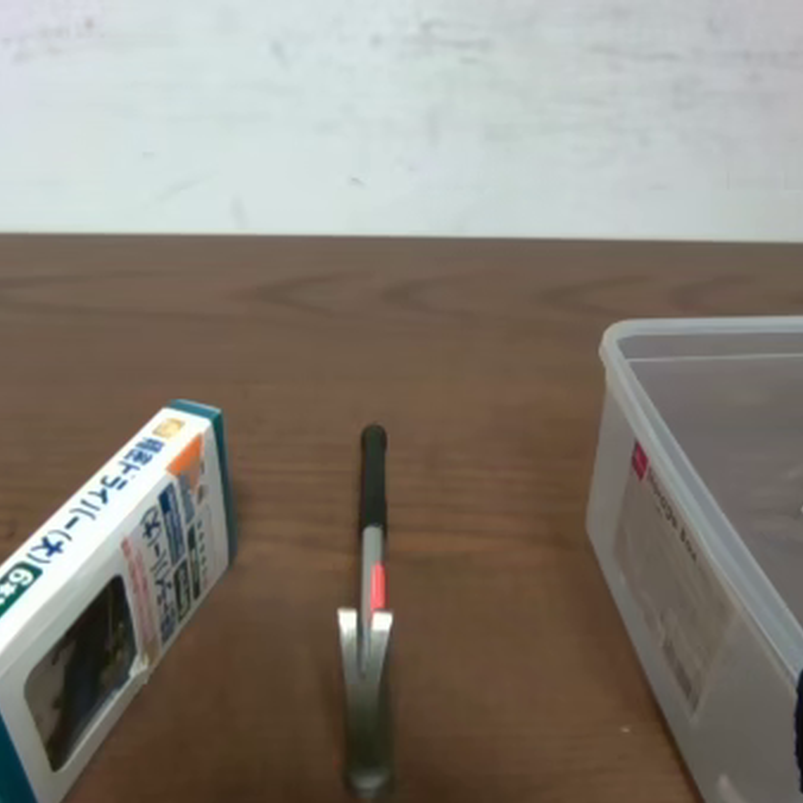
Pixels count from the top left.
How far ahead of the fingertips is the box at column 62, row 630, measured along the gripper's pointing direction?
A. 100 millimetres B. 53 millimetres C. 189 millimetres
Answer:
A. 100 millimetres
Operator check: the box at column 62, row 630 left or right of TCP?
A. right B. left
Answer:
B. left
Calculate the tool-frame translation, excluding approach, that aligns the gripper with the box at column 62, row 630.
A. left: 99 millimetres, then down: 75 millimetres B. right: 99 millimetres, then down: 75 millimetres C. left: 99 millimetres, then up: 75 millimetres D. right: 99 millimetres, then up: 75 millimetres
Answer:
A. left: 99 millimetres, then down: 75 millimetres
